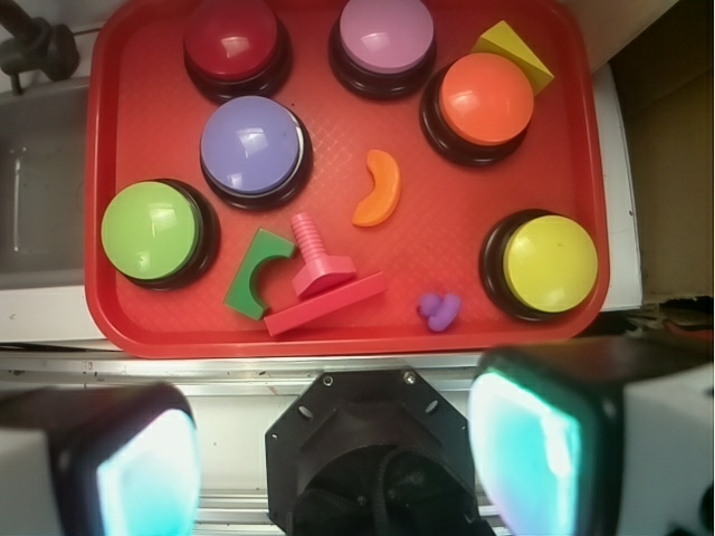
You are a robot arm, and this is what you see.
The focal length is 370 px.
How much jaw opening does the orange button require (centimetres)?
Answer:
7.2
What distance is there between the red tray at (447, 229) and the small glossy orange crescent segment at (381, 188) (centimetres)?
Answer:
6.3
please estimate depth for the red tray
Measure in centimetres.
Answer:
29.1
